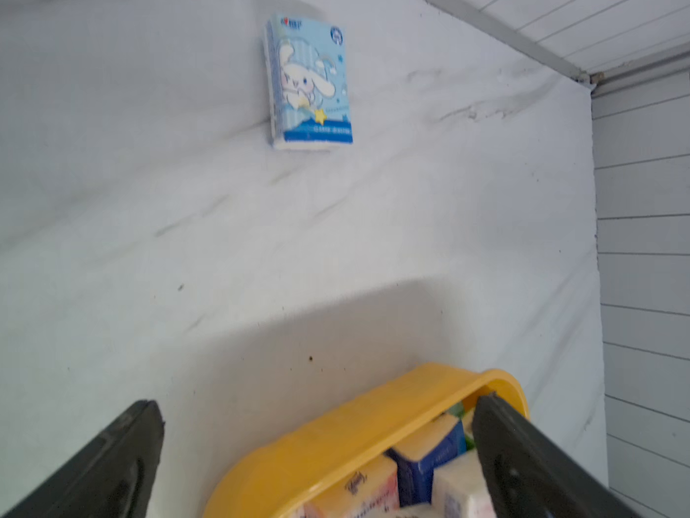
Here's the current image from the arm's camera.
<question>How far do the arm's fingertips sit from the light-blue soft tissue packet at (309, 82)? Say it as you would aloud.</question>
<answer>one hundred sixty-six millimetres</answer>
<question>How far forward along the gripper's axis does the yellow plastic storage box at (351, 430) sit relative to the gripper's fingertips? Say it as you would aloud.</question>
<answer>sixty-one millimetres</answer>
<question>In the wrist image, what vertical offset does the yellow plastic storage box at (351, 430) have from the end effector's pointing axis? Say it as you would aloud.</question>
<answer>one hundred two millimetres down</answer>
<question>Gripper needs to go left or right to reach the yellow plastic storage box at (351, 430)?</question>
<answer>right</answer>
